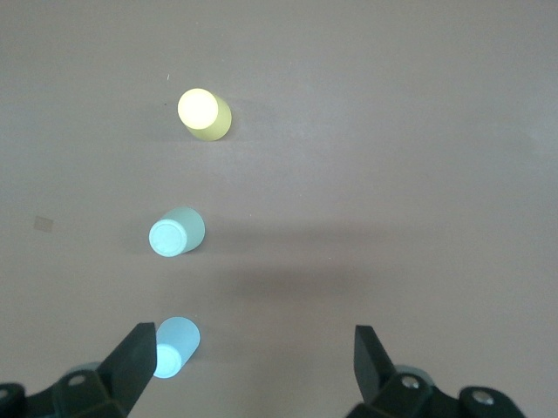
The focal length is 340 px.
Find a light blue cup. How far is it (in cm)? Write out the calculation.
Location: (179, 231)
Edges: (167, 213), (186, 251)
Apparent size = sqrt((186 - 167)**2 + (251 - 213)**2) = 42 px
Physical size ~ 6.5 cm
Depth = focal length * physical size / apparent size = 340 * 6.5 / 42 = 52.6 cm
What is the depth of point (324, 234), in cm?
57.7
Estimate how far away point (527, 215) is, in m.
0.577
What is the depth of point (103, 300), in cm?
58.7
